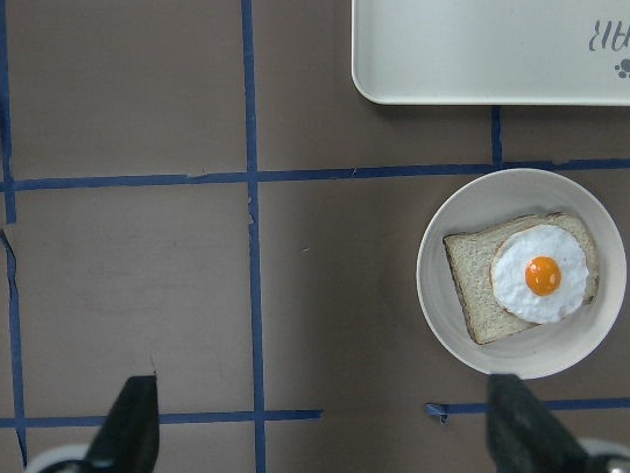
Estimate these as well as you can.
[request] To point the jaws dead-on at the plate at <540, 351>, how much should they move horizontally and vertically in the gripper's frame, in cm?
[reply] 24.0 to the right, then 13.2 down
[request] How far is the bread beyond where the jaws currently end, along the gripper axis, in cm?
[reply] 34.8
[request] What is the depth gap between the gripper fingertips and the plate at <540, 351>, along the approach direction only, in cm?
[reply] 34.8
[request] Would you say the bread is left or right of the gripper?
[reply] right
